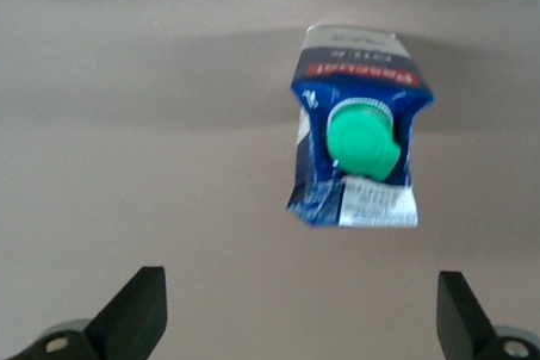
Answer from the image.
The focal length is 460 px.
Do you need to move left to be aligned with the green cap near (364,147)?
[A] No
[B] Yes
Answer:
A
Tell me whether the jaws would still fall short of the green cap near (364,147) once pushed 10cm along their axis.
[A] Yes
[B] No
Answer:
B
